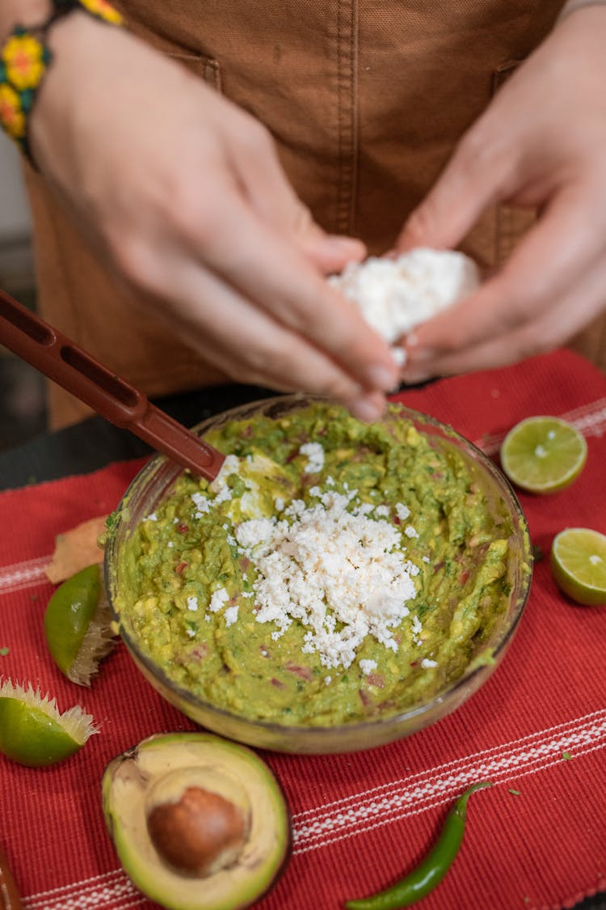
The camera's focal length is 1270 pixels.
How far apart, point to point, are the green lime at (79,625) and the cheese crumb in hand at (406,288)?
approx. 22.6 cm

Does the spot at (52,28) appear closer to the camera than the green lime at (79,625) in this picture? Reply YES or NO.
YES

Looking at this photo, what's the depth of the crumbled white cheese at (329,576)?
approx. 57.4 cm

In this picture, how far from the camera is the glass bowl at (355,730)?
approx. 51.6 cm

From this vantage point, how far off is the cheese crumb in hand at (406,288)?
approx. 51.3 cm

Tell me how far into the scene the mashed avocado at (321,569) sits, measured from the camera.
approx. 57.6 cm

